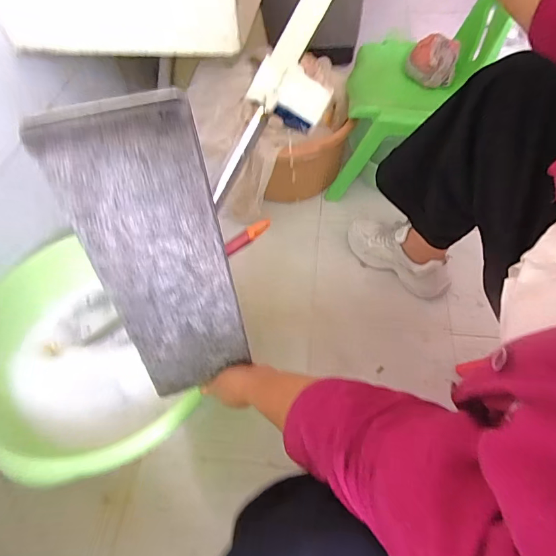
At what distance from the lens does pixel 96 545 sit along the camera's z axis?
0.68m

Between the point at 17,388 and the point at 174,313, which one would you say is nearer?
the point at 174,313

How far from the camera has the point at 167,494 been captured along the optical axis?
2.328ft

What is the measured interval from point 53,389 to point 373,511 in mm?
624

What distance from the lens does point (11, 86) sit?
83.4cm

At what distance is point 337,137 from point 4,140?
731mm

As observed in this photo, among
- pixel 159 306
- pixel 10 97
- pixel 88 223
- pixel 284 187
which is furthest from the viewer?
pixel 284 187

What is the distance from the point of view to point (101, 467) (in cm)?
56.5

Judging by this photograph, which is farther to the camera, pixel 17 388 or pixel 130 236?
pixel 17 388

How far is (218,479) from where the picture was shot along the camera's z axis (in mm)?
687

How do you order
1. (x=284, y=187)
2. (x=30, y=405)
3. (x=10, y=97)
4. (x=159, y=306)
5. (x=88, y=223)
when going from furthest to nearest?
(x=284, y=187), (x=10, y=97), (x=30, y=405), (x=159, y=306), (x=88, y=223)

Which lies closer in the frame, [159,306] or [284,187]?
[159,306]

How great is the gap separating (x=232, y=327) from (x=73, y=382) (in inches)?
13.91

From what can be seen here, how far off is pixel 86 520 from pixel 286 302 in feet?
1.83

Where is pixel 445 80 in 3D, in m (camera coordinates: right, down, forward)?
(0.394, -0.466, 0.926)

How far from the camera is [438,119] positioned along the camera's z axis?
0.62 metres

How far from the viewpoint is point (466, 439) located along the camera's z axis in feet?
0.68

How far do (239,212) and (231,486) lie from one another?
24.50 inches

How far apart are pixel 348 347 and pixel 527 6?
2.056 ft

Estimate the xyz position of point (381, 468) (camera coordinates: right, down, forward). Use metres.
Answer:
(0.063, 0.116, 0.240)

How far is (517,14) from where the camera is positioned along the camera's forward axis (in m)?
0.39

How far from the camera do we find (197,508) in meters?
0.67

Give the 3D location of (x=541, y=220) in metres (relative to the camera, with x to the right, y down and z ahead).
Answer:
(0.361, -0.079, 0.539)
